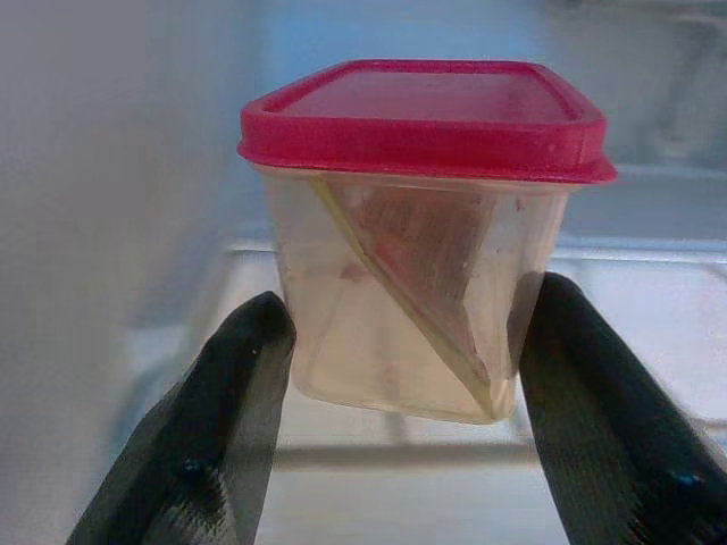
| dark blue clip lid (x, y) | not visible |
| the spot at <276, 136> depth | 72 mm |
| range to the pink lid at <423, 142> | 69 mm |
